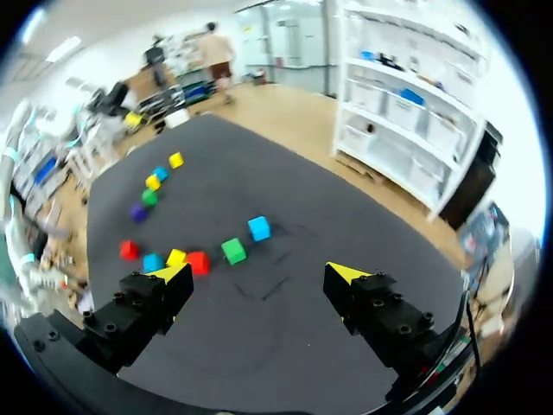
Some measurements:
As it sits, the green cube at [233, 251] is 3.0 cm tall.
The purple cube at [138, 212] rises 3.0 cm from the work surface.
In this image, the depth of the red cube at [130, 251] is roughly 29.7 cm.
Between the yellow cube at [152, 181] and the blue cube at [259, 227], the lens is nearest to the blue cube.
